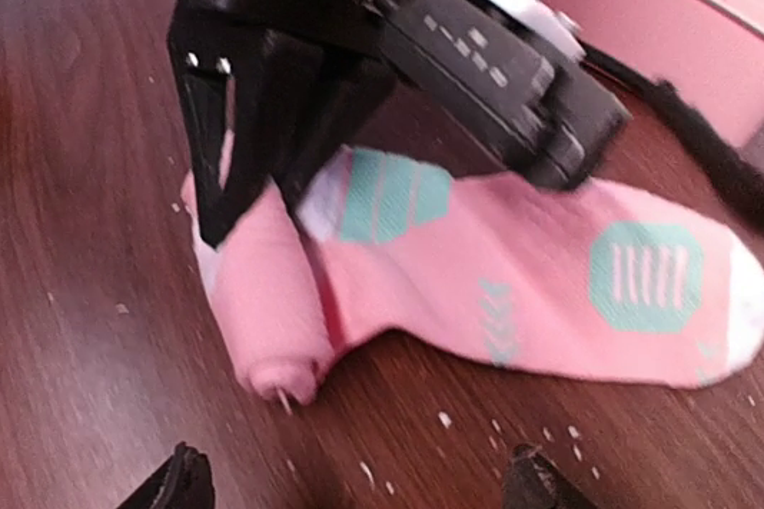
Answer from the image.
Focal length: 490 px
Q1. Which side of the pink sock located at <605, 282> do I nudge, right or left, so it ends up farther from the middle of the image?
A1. Left.

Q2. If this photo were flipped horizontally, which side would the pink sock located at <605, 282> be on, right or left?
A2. Left.

